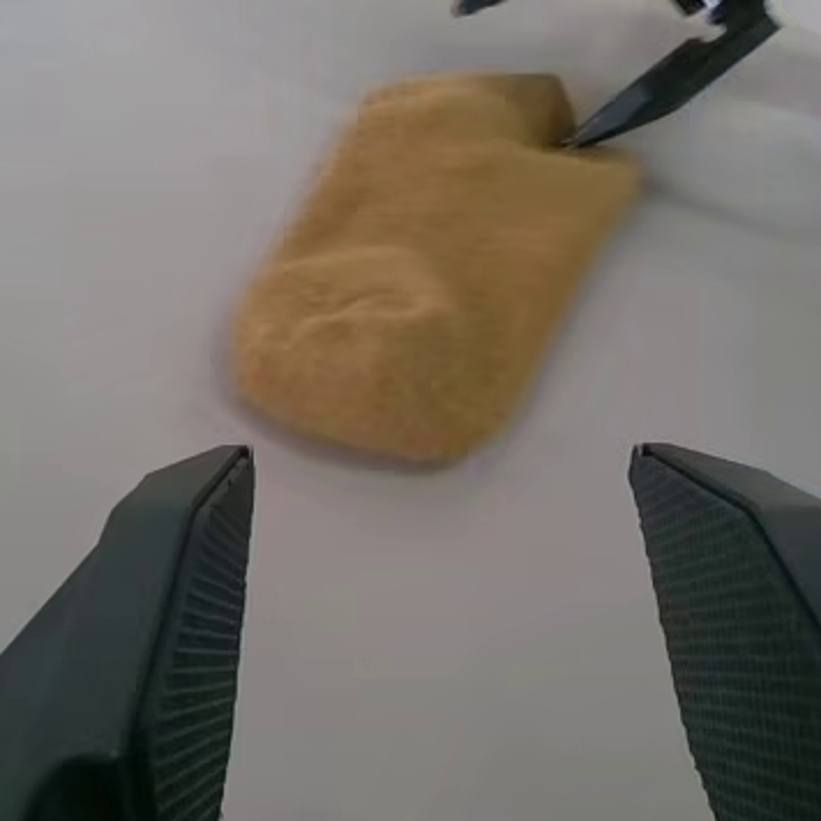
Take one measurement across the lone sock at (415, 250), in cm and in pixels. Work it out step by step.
True size: about 7.6 cm
Edges: (308, 191), (560, 331)
Apparent size = sqrt((560 - 308)^2 + (331 - 191)^2) = 288 px
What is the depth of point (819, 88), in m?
0.340
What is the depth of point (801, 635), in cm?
6.7
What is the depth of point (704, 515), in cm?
8.5
